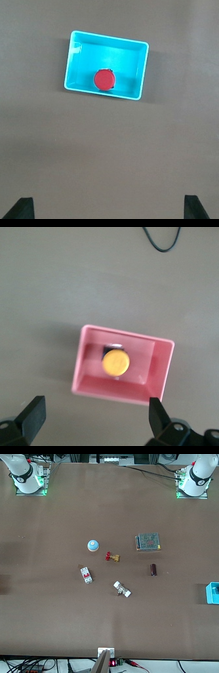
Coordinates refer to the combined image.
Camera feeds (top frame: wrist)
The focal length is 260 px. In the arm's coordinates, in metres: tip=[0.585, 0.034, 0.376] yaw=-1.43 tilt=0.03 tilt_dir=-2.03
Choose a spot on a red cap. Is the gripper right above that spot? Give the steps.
Red cap: at (105, 79)
Going straight down, the gripper lands at: (117, 117)
Gap right in the picture ≈ -0.020 m
Gap up in the picture ≈ 0.081 m
Picture right, in the arm's axes = (cos(yaw), sin(yaw)) = (cos(-1.43), sin(-1.43)) = (0.140, -0.990)
Picture up, in the arm's axes = (-sin(yaw), cos(yaw)) = (0.990, 0.140)
Move = gap right * picture right + gap up * picture up = -0.020 * (0.140, -0.990) + 0.081 * (0.990, 0.140) = (0.077, 0.031) m
Target = tip + move = (0.585, 0.034) + (0.077, 0.031) = (0.662, 0.065) m
Distance to move = sqrt(0.077^2 + 0.031^2) = 0.083 m
Lined up (within 0.02 m)? 0.083 >= 0.02, so no
